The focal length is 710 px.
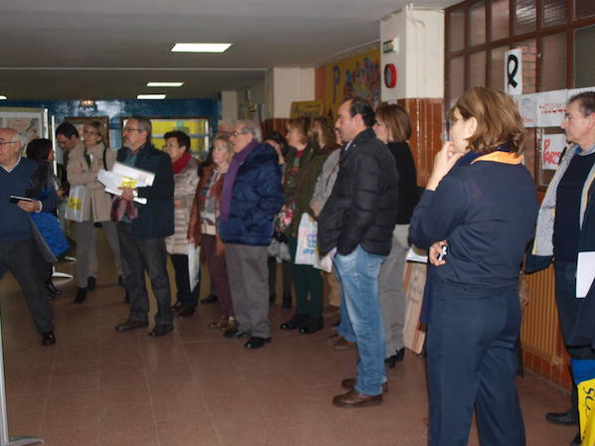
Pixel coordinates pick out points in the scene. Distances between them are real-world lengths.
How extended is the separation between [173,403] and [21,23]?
3825mm

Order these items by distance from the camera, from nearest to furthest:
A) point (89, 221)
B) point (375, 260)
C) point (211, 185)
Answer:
1. point (375, 260)
2. point (211, 185)
3. point (89, 221)

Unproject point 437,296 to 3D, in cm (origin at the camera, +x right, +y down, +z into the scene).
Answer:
(47, 25, 240)

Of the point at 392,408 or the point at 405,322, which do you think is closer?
the point at 392,408

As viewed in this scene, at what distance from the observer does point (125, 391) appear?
4.20 metres

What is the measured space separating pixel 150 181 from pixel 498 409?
338 centimetres

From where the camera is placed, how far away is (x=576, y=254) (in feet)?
11.1

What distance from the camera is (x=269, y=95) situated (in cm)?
1050

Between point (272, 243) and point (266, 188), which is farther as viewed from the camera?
point (272, 243)

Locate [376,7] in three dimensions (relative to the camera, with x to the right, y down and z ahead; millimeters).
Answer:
(631, -1712, 5682)

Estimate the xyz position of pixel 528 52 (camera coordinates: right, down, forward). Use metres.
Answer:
(1.49, -1.10, 4.62)

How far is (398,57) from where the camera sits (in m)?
5.80

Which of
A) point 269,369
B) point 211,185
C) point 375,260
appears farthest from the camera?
point 211,185

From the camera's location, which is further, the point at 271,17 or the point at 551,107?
the point at 271,17

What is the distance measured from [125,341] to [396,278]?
210cm

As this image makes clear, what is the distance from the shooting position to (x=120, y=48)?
7.84 metres

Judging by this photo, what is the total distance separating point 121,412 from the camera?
388cm

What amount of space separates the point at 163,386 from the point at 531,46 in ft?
10.4

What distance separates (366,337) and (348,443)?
62 cm

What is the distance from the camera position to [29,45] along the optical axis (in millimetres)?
7415

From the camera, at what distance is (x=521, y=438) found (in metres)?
2.47

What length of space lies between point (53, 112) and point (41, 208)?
533 inches

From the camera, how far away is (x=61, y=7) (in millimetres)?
5438
